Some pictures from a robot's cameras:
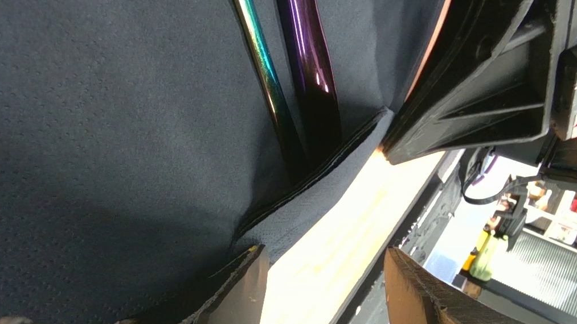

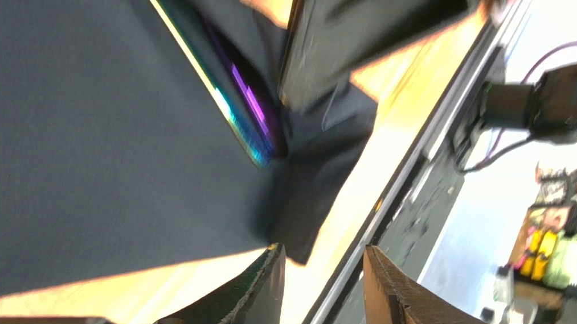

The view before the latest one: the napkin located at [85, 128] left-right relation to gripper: left
